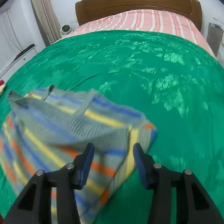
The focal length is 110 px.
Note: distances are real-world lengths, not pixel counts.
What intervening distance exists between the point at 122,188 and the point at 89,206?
0.057 meters

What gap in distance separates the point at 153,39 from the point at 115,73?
1.237 feet

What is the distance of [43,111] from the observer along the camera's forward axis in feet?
0.747

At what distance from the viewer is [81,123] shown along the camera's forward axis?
0.607 ft

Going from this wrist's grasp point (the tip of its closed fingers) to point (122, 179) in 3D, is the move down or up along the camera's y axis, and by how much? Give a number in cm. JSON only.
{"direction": "down", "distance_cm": 4.6}

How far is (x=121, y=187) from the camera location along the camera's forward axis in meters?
0.117

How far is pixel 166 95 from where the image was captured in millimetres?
195

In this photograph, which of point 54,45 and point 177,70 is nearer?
point 177,70

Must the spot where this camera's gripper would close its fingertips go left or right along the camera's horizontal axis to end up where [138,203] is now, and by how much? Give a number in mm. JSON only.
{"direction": "right", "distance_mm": 33}

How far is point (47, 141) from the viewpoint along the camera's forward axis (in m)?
0.175

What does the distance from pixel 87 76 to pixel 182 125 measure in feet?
0.856

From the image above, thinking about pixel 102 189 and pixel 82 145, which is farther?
pixel 82 145

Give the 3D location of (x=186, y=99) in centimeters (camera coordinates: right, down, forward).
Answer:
(15.3, -2.8, 17.9)

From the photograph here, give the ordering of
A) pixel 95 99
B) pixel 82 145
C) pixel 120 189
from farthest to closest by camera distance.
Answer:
pixel 95 99, pixel 82 145, pixel 120 189

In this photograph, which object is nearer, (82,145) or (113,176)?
(113,176)

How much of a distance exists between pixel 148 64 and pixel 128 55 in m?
0.088

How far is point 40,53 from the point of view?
0.733m

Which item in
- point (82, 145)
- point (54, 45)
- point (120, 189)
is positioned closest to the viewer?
point (120, 189)

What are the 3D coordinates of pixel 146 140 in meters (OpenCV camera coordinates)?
(0.050, 0.042, 0.145)

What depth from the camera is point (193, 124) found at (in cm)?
14.6

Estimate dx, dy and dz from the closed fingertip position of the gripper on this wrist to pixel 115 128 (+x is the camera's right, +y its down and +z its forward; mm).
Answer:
(2, -19, 40)

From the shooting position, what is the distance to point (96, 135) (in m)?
0.164

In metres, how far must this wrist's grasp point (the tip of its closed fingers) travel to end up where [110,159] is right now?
0.027

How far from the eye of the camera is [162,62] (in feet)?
0.900

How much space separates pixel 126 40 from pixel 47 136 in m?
0.525

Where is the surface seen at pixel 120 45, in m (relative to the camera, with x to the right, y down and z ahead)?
(0.037, -0.298, 0.405)

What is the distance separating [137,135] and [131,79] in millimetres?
145
